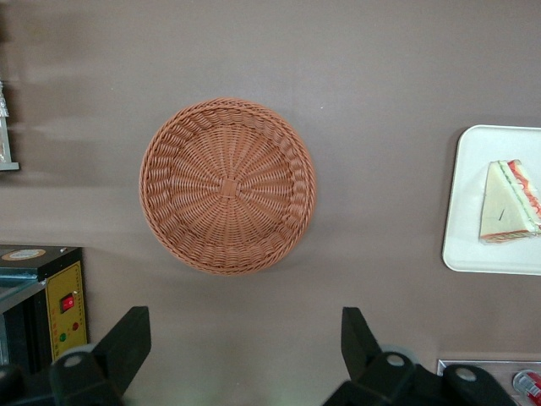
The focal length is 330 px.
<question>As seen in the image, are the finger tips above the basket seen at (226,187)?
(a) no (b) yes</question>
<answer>a</answer>
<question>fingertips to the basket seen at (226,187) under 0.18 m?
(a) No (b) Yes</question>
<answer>a</answer>
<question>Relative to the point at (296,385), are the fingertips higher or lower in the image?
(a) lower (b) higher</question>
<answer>b</answer>
